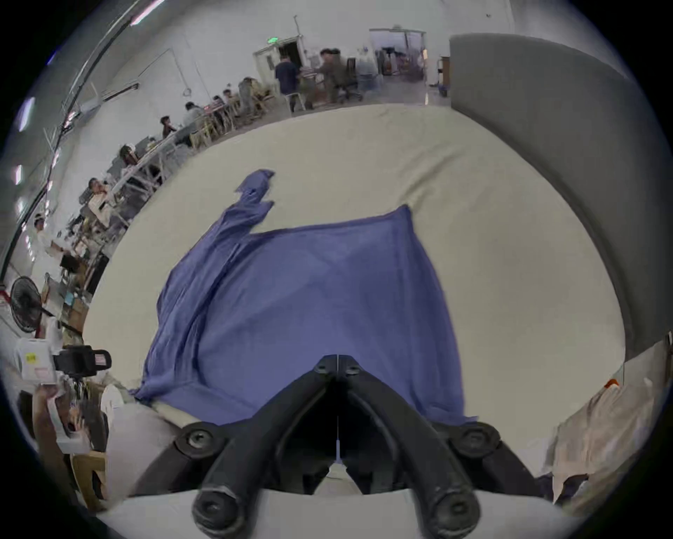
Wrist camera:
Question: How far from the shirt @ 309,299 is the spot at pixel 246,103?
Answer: 510 centimetres.

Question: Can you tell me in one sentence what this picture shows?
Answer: A black gripper is held over a pale covered table with a piece of blue-purple fabric spread on it, while people sit and stand around a large room in the background.

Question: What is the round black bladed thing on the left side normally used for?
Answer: It is a fan, normally used to move air and keep people cool.

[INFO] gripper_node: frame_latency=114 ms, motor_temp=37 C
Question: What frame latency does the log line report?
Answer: The log line reports a frame latency of 114 ms.

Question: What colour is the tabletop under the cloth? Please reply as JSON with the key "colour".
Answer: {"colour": "cream"}

